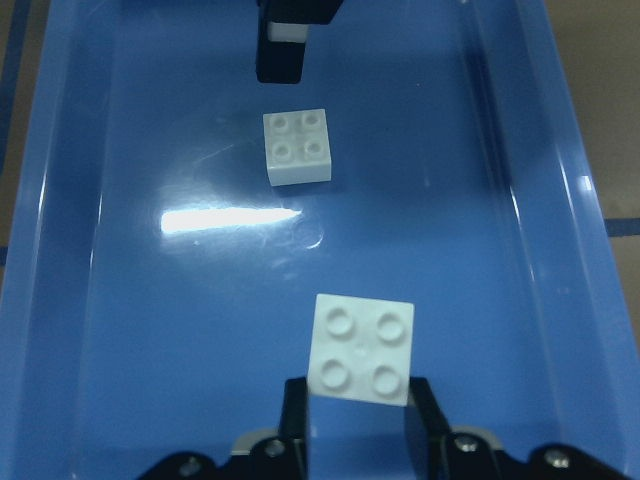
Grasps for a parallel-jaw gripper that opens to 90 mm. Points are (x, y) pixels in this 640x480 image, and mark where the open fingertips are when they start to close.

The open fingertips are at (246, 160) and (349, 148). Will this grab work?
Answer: Yes

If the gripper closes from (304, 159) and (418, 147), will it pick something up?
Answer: No

